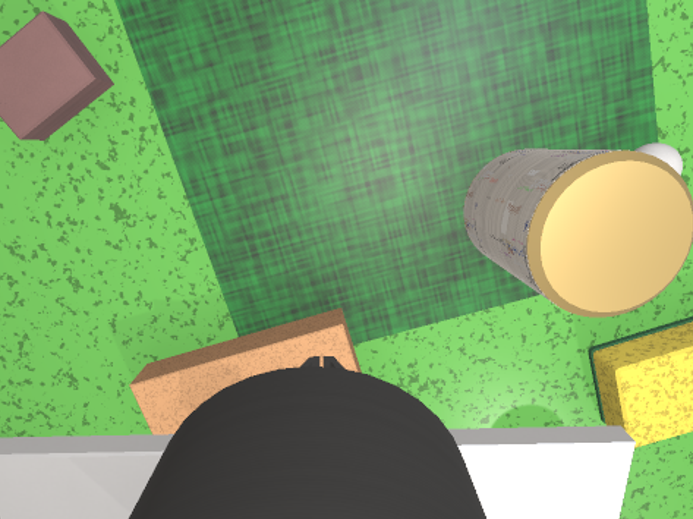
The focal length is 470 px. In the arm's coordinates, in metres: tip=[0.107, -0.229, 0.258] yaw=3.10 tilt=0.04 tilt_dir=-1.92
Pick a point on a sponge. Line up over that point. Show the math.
Sponge: at (661, 378)
Where the gripper would land: (325, 246)
Gap right in the picture ≈ 0.218 m
Gap up in the picture ≈ -0.084 m
Picture right, in the arm's axes = (cos(yaw), sin(yaw)) = (cos(3.10), sin(3.10)) = (-0.999, 0.042)
Picture up, in the arm's axes = (-sin(yaw), cos(yaw)) = (-0.042, -0.999)
Move = gap right × picture right + gap up × picture up = 0.218 × (-0.999, 0.042) + (-0.084) × (-0.042, -0.999) = (-0.214, 0.093) m
Target = tip + move = (0.107, -0.229) + (-0.214, 0.093) = (-0.107, -0.136) m
Length of the move = √((-0.214)² + 0.093²) = 0.233 m
Lined up to begin with (within 0.02 m)? 0.233 ≥ 0.02, so no
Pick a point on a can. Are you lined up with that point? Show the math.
Can: at (583, 225)
Where the gripper would land: (325, 246)
Gap right in the picture ≈ 0.111 m
Gap up in the picture ≈ 0.031 m
Picture right, in the arm's axes = (cos(yaw), sin(yaw)) = (cos(3.10), sin(3.10)) = (-0.999, 0.042)
Picture up, in the arm's axes = (-sin(yaw), cos(yaw)) = (-0.042, -0.999)
Move = gap right × picture right + gap up × picture up = 0.111 × (-0.999, 0.042) + 0.031 × (-0.042, -0.999) = (-0.112, -0.026) m
Target = tip + move = (0.107, -0.229) + (-0.112, -0.026) = (-0.005, -0.255) m
Length of the move = √((-0.112)² + (-0.026)²) = 0.115 m
Lined up (within 0.02 m)? 0.115 ≥ 0.02, so no
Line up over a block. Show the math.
Block: at (40, 78)
Where the gripper would land: (325, 246)
Gap right in the picture ≈ -0.153 m
Gap up in the picture ≈ 0.100 m
Picture right, in the arm's axes = (cos(yaw), sin(yaw)) = (cos(3.10), sin(3.10)) = (-0.999, 0.042)
Picture up, in the arm's axes = (-sin(yaw), cos(yaw)) = (-0.042, -0.999)
Move = gap right × picture right + gap up × picture up = -0.153 × (-0.999, 0.042) + 0.100 × (-0.042, -0.999) = (0.149, -0.106) m
Target = tip + move = (0.107, -0.229) + (0.149, -0.106) = (0.256, -0.335) m
Length of the move = √(0.149² + (-0.106)²) = 0.183 m
Lined up to begin with (within 0.02 m)? 0.183 ≥ 0.02, so no
